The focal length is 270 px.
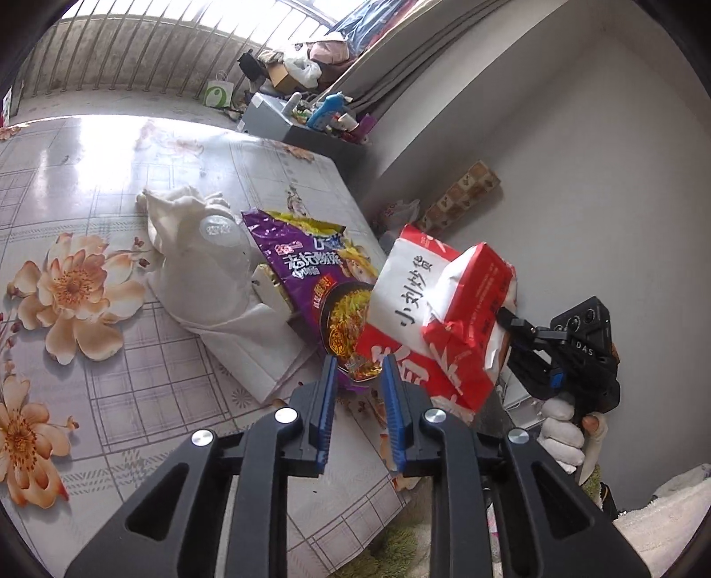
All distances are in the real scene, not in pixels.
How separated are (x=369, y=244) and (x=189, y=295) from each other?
0.284 m

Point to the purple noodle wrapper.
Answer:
(311, 267)

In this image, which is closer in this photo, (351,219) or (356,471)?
(356,471)

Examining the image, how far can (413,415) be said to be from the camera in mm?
79

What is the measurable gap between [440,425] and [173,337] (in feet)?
0.544

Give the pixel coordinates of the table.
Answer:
[147,378]

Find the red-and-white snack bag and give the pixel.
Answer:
(438, 311)

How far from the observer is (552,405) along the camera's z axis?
0.199 m

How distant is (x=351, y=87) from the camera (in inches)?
45.41

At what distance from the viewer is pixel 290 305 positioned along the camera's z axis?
0.218m

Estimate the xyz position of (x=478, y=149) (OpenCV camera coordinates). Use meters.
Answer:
(0.836, -1.018, 1.527)

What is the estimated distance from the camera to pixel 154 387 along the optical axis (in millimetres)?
123

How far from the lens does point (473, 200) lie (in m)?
1.507

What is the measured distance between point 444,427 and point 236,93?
7.961 ft

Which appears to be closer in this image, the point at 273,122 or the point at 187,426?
the point at 187,426

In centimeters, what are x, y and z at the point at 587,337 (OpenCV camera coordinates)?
(21.4, 3.6, 18.2)

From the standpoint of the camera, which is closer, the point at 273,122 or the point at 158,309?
the point at 158,309

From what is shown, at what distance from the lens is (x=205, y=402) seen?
0.461ft

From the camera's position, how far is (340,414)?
0.197 m

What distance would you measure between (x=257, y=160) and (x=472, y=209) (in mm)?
1635
